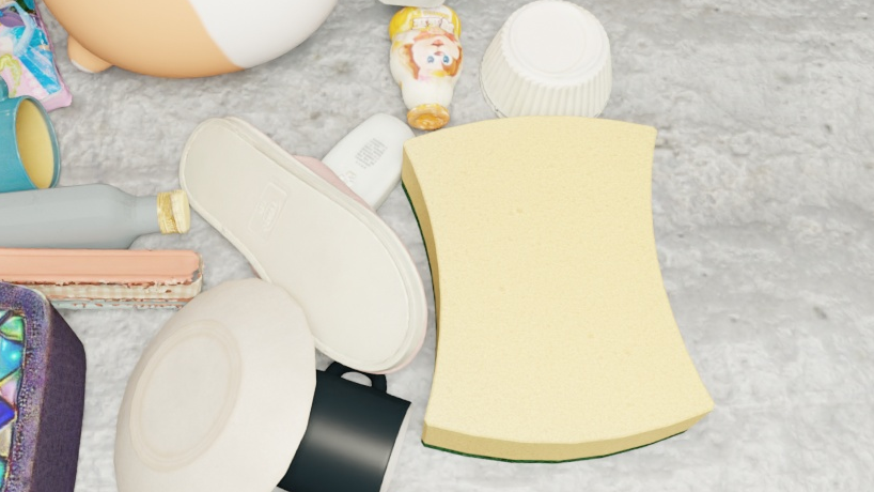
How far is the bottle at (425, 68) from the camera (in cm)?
83.3
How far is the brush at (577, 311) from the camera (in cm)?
73.6
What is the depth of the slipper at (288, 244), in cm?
75.1
